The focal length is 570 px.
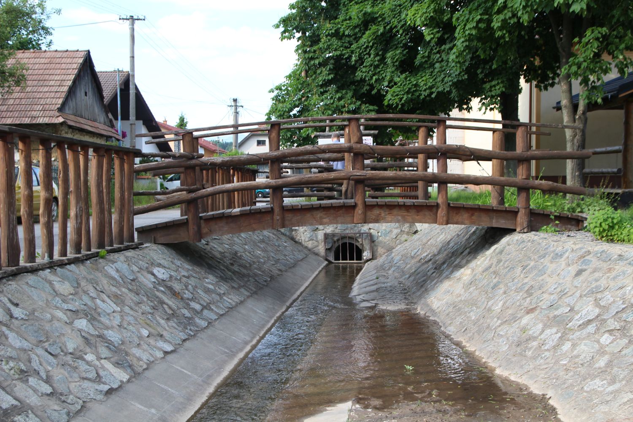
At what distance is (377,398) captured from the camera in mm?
6133

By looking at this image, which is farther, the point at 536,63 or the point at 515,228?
the point at 536,63

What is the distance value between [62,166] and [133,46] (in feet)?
83.8

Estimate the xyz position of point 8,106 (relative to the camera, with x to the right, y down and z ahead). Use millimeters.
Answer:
(-12662, -4273, 23344)

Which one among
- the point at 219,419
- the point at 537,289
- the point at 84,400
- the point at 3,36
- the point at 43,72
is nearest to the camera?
the point at 84,400

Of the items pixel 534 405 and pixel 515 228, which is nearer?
pixel 534 405

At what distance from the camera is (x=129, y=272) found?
7.60 meters

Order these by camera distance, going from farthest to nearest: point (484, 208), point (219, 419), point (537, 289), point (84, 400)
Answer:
1. point (484, 208)
2. point (537, 289)
3. point (219, 419)
4. point (84, 400)

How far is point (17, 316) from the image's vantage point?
509 cm

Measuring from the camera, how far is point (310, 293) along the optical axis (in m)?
13.7

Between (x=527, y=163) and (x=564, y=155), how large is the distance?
75cm

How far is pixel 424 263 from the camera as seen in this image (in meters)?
13.2

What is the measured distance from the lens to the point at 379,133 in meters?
20.9

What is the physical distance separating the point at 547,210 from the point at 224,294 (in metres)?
5.65

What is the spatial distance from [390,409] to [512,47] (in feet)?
29.4

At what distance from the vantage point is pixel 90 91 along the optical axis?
27.7 meters

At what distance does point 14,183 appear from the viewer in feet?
18.9

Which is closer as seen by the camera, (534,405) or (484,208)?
(534,405)

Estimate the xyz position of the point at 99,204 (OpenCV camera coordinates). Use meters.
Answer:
(-3.01, -0.10, 7.90)

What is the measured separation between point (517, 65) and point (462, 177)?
6.16 meters

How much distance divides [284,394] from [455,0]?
11.5 m

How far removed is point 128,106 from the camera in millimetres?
41000

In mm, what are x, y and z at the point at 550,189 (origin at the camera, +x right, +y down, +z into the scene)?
(4070, -377, 9867)
